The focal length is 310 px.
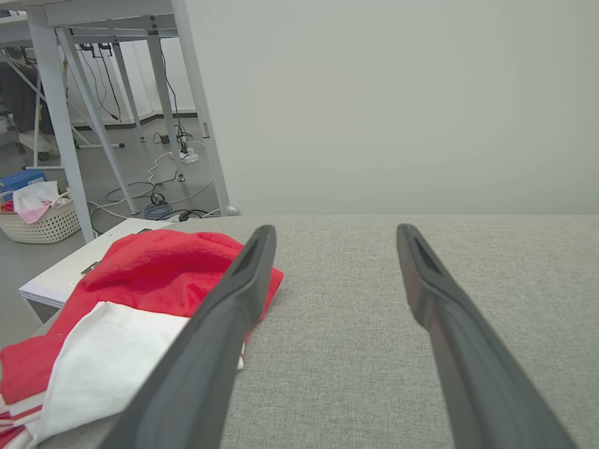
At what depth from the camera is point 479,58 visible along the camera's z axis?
0.52 meters

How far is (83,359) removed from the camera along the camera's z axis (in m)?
0.23

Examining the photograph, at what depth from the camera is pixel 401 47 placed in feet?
1.76

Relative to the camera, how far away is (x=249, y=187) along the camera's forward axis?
0.76m

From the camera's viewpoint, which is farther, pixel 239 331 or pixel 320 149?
pixel 320 149

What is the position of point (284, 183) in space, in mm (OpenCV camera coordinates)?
(-36, -99, 739)

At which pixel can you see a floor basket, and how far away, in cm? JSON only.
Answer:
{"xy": [43, 225], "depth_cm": 115.9}

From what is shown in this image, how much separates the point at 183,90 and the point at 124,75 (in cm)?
53.4

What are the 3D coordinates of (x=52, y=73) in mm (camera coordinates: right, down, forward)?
(-688, -423, 855)

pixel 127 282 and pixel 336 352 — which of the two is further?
pixel 127 282

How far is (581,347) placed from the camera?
23.5 cm

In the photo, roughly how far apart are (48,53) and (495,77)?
43.83 inches

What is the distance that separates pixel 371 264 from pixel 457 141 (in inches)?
16.43

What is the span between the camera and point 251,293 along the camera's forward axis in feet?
0.26

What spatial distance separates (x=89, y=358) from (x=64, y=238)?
1.28 m

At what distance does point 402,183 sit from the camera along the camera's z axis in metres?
0.68

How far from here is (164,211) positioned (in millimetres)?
1371

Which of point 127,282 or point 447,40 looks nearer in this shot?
point 127,282
